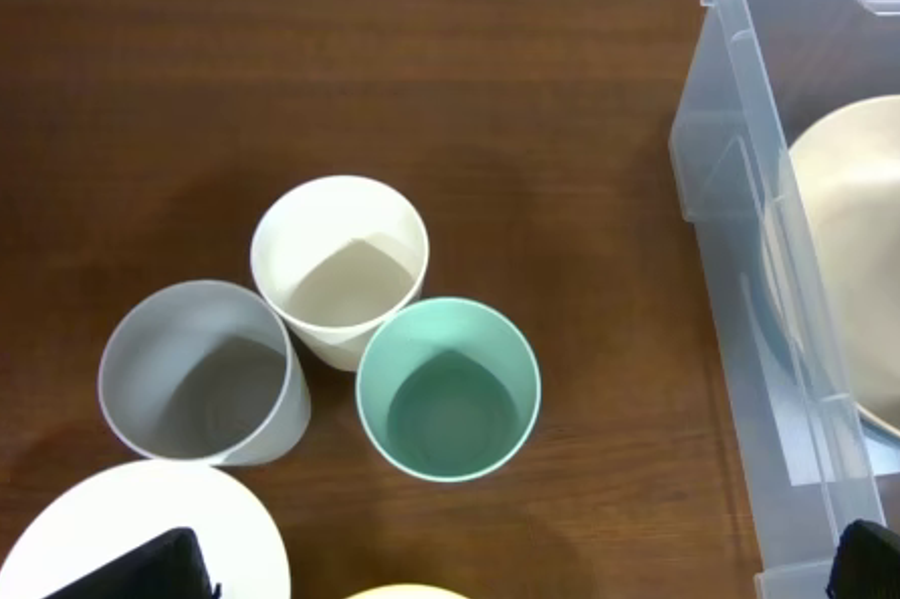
Would 'it's to the left of the grey cup near (200, 386)' be a correct hint for locating the green cup near (448, 376) in this photo? Answer: no
In image terms, which way, right or left, should the gripper shift to go from the grey cup near (200, 386) over to the green cup near (448, 376)? Answer: right
Suppose the picture were reflected as in a mirror. Where would the gripper sit relative to the white cup near (340, 236), left or right? Answer: left
